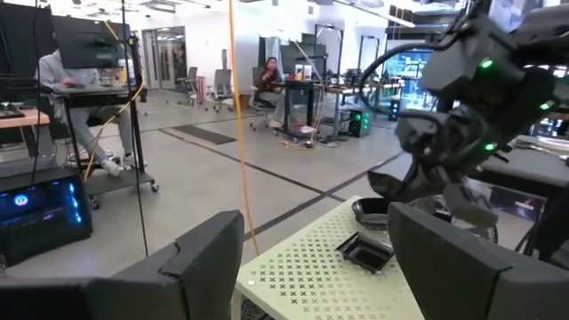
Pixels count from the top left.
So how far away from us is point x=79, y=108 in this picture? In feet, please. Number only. 7.4
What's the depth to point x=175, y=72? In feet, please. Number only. 18.6
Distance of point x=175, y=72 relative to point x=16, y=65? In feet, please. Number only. 8.3
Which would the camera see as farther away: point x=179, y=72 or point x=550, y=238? point x=179, y=72
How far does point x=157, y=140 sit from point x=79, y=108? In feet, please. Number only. 6.7
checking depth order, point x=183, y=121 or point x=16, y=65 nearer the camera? point x=16, y=65
